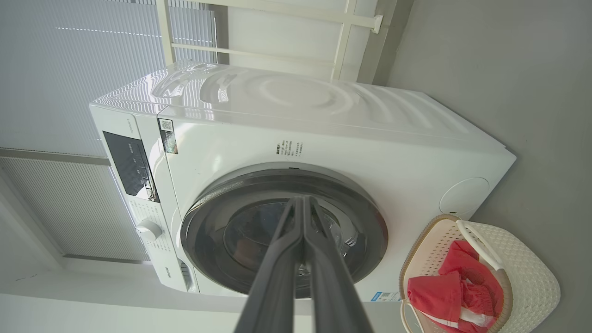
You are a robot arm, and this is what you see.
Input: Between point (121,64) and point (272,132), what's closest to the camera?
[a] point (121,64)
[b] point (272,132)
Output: [b] point (272,132)
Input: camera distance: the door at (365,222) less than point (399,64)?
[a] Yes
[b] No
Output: [a] Yes
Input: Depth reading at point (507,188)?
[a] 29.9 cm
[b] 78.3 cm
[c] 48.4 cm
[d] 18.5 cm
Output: [c] 48.4 cm
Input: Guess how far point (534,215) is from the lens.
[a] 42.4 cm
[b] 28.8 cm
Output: [a] 42.4 cm
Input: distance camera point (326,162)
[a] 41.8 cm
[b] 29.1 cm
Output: [a] 41.8 cm
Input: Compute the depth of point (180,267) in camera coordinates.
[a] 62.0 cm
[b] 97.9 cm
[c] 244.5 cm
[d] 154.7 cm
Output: [a] 62.0 cm
